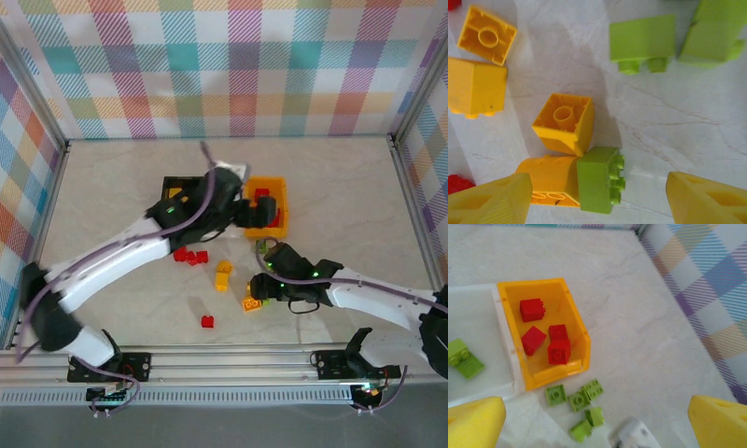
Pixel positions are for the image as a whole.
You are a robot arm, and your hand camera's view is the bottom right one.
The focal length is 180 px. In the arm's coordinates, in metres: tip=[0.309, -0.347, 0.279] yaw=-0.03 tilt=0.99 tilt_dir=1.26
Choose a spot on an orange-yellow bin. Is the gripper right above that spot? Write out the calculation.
Orange-yellow bin: pixel (577, 319)
Where the gripper would land: (535, 423)
Gap right in the picture ≈ 0.041 m
Gap up in the picture ≈ 0.168 m
Picture right, in the arm's axes = (cos(yaw), sin(yaw)) = (cos(-0.03), sin(-0.03)) = (1.000, -0.030)
Picture up, in the arm's axes = (-sin(yaw), cos(yaw)) = (0.030, 1.000)
Move = gap right * picture right + gap up * picture up = 0.041 * (1.000, -0.030) + 0.168 * (0.030, 1.000) = (0.046, 0.167) m
Goal = tip + move = (0.309, -0.347) + (0.046, 0.167) = (0.355, -0.180) m
Length of the move = sqrt(0.046^2 + 0.167^2) = 0.173 m
Lined up (within 0.02 m)? 0.173 >= 0.02, so no
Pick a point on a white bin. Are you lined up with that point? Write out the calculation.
White bin: pixel (476, 313)
Where the gripper would land: (535, 423)
Gap right in the picture ≈ -0.131 m
Gap up in the picture ≈ 0.180 m
Picture right, in the arm's axes = (cos(yaw), sin(yaw)) = (cos(-0.03), sin(-0.03)) = (1.000, -0.030)
Picture up, in the arm's axes = (-sin(yaw), cos(yaw)) = (0.030, 1.000)
Move = gap right * picture right + gap up * picture up = -0.131 * (1.000, -0.030) + 0.180 * (0.030, 1.000) = (-0.126, 0.184) m
Goal = tip + move = (0.309, -0.347) + (-0.126, 0.184) = (0.183, -0.163) m
Length of the move = sqrt((-0.126)^2 + 0.184^2) = 0.223 m
Lined up (within 0.02 m)? 0.223 >= 0.02, so no
